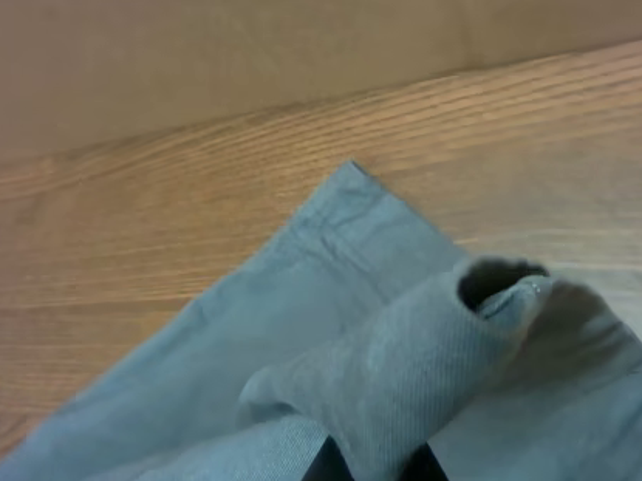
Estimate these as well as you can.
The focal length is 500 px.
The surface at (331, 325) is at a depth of 32.8 cm.
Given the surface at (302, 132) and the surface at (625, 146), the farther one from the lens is the surface at (302, 132).
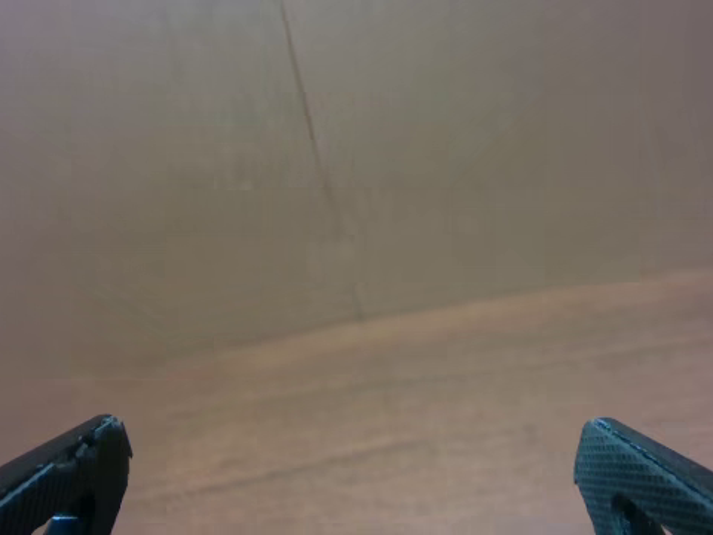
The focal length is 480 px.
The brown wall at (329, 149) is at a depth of 58.4 cm.
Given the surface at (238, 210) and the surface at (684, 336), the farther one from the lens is the surface at (238, 210).
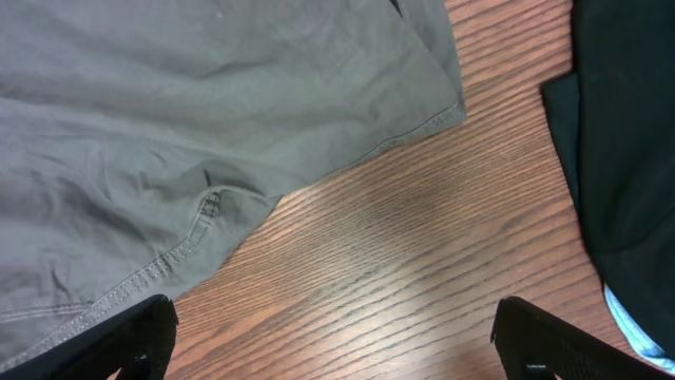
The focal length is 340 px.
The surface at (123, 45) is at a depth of 23.7 cm.
